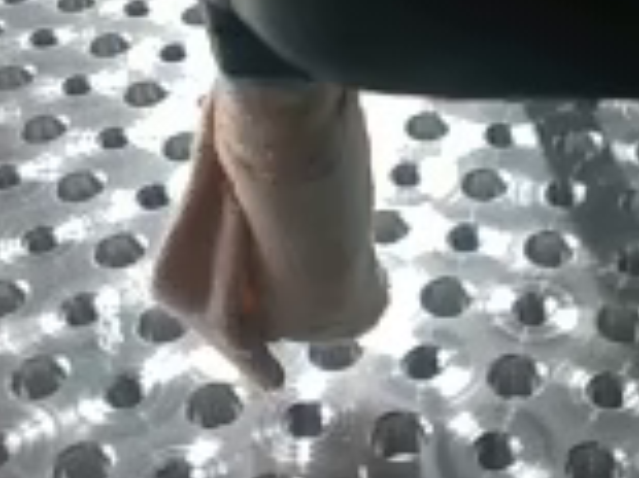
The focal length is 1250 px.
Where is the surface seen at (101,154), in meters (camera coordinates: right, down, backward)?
(-0.040, -0.016, -0.236)

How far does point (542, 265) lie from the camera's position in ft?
0.661

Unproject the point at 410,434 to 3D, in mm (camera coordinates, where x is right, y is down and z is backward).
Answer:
(13, 28, -180)

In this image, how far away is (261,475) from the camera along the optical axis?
0.178m

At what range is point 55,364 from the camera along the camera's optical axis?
0.199 m

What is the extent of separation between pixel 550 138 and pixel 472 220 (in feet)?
0.087

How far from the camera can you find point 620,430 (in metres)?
0.175

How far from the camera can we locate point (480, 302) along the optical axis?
19.7cm

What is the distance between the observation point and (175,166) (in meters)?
0.231

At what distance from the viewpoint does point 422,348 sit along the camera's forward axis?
7.53 inches

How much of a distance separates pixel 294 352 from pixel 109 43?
0.324 feet

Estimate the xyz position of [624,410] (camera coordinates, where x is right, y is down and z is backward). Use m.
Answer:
(0.044, 0.025, -0.177)

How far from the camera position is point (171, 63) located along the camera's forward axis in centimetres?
25.6

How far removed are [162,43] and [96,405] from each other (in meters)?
0.095

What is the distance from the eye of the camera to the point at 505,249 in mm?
205
